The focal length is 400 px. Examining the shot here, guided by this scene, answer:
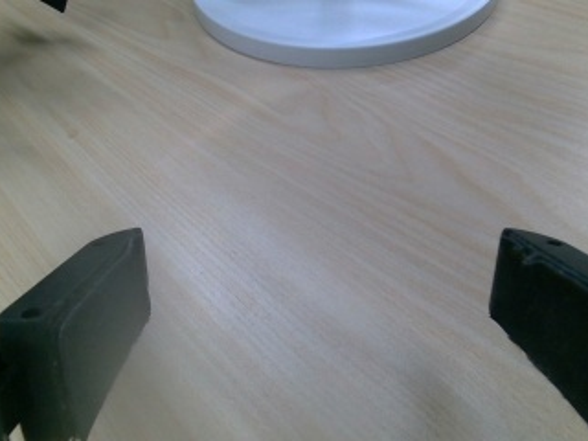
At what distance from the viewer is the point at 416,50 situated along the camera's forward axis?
221 millimetres

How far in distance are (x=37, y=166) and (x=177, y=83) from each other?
0.279 feet

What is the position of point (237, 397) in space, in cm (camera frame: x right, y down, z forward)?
(-1.8, 5.6, 12.6)

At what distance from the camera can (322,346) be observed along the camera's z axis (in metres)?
0.134

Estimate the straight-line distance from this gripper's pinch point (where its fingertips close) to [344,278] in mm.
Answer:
41

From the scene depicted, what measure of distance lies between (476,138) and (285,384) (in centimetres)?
13.8

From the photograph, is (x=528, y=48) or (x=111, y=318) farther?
(x=528, y=48)

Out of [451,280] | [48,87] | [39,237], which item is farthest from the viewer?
[48,87]

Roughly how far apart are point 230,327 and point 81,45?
22.6cm

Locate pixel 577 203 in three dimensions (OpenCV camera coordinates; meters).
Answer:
(0.114, -0.007, 0.162)

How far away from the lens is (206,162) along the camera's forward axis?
187mm

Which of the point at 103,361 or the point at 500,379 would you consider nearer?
the point at 103,361

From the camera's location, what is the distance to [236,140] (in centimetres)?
19.4

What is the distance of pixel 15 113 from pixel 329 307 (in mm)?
207

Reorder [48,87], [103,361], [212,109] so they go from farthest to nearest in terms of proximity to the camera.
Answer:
[48,87] > [212,109] > [103,361]

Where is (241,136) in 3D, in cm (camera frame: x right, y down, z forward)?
(-2.6, -4.1, 19.6)

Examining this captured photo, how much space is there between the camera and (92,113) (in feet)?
0.702

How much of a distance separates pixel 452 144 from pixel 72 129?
0.192m

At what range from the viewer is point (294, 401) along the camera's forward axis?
0.124 m

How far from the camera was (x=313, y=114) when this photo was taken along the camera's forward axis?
0.202m

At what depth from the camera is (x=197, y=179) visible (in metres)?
0.181

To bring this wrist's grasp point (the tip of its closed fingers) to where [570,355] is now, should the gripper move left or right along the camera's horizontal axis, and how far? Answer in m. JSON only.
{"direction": "right", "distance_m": 0.045}

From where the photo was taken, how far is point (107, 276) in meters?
0.073

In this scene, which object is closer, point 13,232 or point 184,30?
point 13,232

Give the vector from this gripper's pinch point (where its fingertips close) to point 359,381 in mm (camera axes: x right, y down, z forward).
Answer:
(15, 45, 15)

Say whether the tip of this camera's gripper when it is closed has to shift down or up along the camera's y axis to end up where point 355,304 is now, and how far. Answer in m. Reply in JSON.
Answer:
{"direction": "down", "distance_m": 0.023}

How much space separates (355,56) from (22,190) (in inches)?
7.11
